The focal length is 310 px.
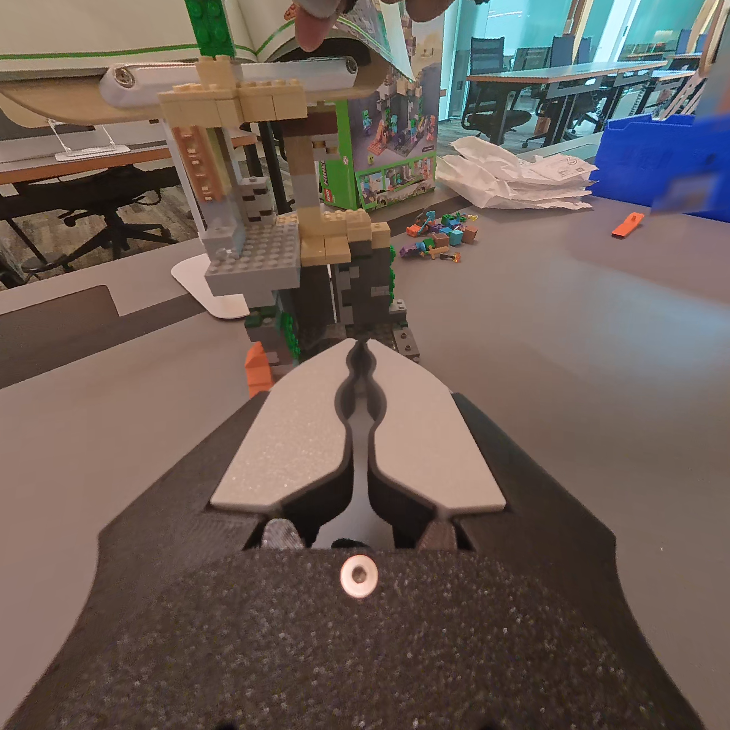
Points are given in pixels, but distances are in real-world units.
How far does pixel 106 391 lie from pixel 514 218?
0.533 metres

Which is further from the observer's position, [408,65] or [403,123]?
[403,123]

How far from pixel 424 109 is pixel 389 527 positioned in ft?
1.917

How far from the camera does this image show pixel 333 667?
0.040 m

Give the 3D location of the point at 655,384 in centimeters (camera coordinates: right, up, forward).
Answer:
(21.2, -1.4, 22.3)

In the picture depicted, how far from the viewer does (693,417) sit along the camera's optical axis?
202 millimetres

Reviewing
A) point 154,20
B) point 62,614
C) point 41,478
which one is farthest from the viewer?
point 154,20

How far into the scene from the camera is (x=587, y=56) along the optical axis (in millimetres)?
3939

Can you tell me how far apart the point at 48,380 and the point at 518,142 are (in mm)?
5072

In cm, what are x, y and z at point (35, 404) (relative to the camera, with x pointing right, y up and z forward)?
(-24.6, -2.9, 22.8)

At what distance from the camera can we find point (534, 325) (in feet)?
0.907

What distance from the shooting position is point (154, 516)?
60 mm

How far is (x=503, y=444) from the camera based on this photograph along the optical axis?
0.079 meters

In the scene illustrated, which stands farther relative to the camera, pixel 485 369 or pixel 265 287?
pixel 485 369

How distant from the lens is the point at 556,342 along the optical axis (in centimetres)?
25.9

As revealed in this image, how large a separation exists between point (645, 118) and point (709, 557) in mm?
736

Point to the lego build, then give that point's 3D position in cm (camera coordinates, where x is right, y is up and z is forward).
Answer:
[288, 221], at (-5.4, 10.0, 21.4)

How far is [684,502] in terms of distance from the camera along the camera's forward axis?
0.539 feet
